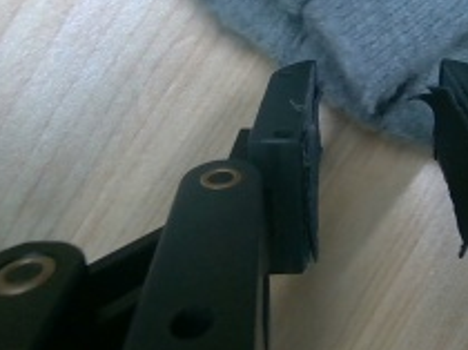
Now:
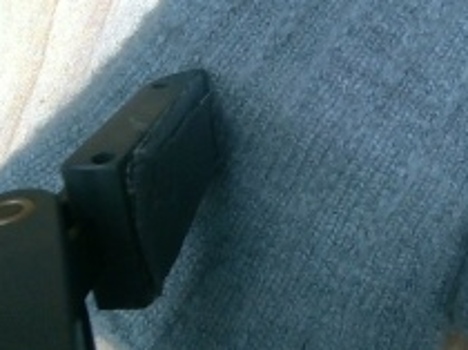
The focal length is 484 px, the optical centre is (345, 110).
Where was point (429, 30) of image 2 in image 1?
out of view
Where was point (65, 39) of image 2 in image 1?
out of view
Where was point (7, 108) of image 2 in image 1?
out of view
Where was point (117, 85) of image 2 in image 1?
out of view
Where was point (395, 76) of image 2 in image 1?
out of view
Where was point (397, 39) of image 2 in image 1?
out of view
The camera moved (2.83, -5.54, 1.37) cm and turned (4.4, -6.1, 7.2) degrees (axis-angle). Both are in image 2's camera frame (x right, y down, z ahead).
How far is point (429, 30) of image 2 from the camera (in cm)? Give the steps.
In image 1: out of view, so can't triangulate
Depth by eye ≈ 9.9 cm
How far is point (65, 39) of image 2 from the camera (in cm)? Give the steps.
In image 1: out of view, so can't triangulate
Depth by eye ≈ 11.3 cm
